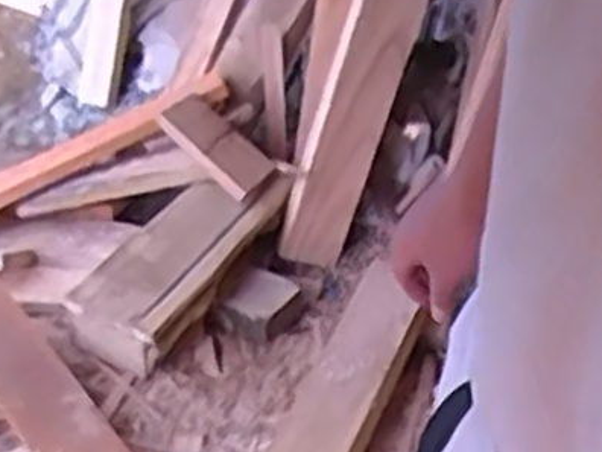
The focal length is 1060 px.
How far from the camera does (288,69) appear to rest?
2.147 meters

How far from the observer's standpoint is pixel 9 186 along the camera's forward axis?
2060 millimetres

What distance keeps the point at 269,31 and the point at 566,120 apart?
1.737 metres

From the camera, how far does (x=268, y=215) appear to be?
192.8cm

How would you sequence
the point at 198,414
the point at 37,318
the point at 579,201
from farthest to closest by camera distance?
the point at 37,318 → the point at 198,414 → the point at 579,201

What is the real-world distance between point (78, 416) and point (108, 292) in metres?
0.211

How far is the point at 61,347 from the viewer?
179.0 centimetres

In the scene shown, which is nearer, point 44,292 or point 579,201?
point 579,201

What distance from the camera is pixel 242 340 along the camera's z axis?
1811 mm

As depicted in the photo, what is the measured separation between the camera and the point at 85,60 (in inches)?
91.73

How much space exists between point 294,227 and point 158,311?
32.9 cm

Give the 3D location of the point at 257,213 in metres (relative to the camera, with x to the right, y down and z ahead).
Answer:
(-0.076, -0.021, 1.917)

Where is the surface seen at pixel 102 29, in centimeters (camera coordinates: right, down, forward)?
(-41.5, -41.3, 231.9)

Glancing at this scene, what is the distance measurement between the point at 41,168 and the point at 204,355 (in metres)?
0.552

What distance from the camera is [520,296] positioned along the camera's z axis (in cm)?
39.6

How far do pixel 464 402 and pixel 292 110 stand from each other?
168.3cm

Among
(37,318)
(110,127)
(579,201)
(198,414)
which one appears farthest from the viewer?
(110,127)

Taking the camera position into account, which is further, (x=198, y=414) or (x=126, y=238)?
(x=126, y=238)

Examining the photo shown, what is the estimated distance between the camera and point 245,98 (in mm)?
2048

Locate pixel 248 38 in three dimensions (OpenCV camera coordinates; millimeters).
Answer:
(-96, -351, 2034)

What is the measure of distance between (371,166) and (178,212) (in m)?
0.356

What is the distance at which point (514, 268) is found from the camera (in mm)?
398
